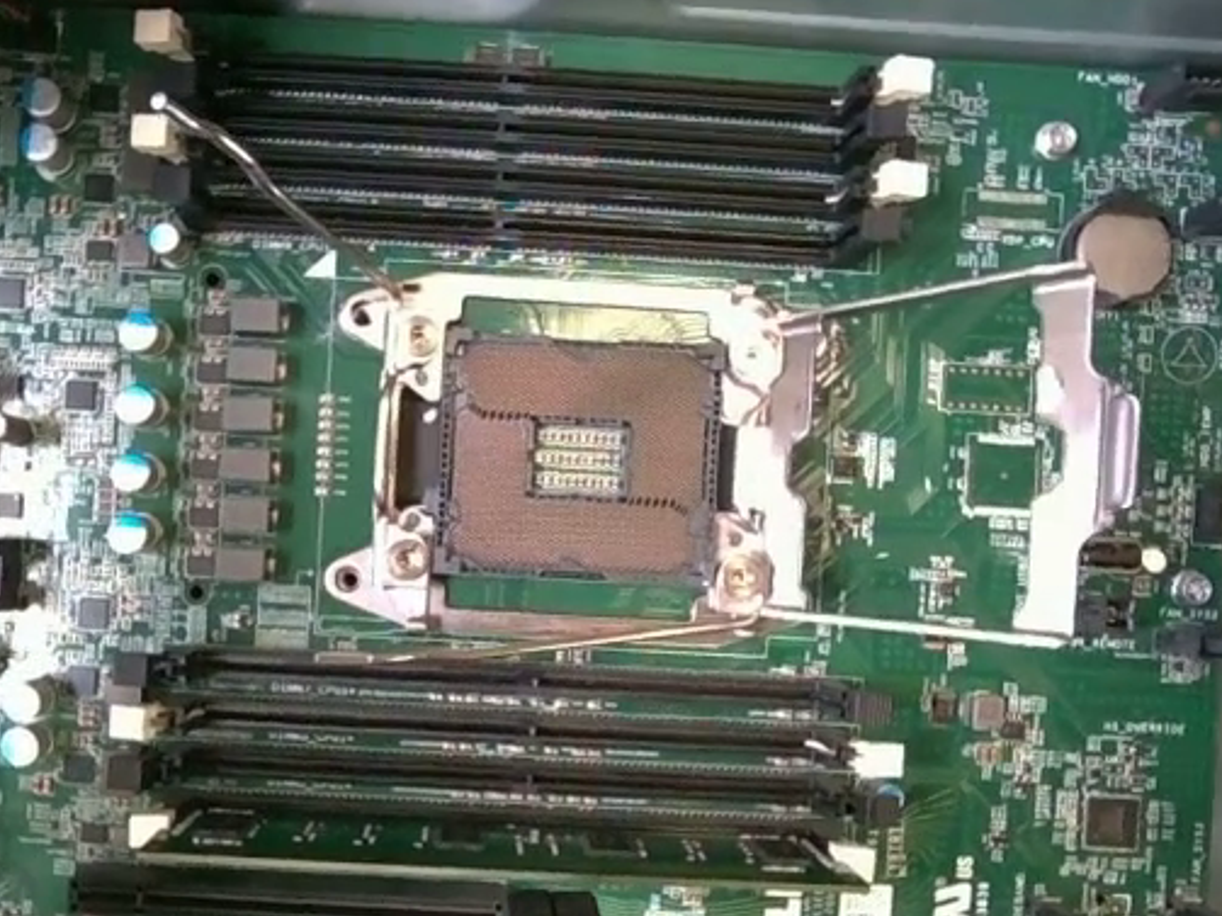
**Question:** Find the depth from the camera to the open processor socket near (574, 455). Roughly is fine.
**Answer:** ~20 cm

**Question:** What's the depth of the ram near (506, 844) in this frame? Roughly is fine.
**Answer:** ~19 cm

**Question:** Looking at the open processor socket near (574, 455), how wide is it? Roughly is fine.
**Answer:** ~6 cm

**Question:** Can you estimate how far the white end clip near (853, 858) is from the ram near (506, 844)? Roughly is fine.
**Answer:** ~7 cm

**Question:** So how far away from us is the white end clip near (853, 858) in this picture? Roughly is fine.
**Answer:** ~19 cm

